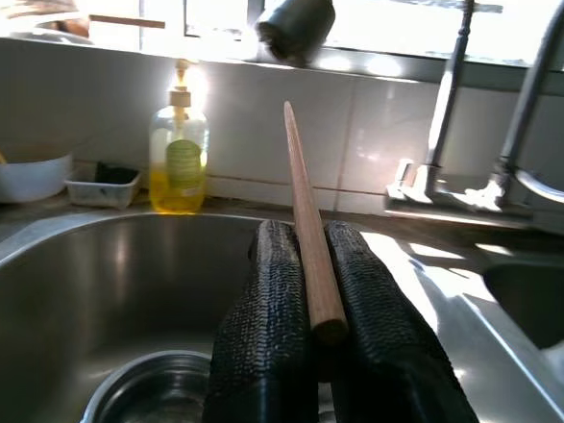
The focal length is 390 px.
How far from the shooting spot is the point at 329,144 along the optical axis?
527mm

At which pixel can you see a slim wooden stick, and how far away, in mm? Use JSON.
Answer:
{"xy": [306, 234], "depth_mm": 86}

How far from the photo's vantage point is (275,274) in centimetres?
7.0

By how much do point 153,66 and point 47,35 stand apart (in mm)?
354

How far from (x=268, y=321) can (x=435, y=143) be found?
402mm

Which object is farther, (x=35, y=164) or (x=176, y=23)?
(x=176, y=23)

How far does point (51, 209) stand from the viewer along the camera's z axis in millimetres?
458

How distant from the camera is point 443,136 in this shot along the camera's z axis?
1.352 feet

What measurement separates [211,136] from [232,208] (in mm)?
102

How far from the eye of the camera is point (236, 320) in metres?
0.063

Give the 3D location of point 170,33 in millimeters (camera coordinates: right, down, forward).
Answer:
(-166, -266, 569)

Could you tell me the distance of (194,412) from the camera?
391mm

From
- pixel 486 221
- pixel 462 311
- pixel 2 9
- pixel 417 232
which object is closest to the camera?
pixel 462 311

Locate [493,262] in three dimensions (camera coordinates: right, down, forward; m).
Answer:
(0.245, 0.060, 0.460)

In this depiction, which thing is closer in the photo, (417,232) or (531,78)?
(531,78)

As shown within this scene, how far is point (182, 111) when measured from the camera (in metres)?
0.464

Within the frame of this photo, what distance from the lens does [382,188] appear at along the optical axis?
54.6 centimetres

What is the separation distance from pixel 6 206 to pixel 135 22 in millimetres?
538
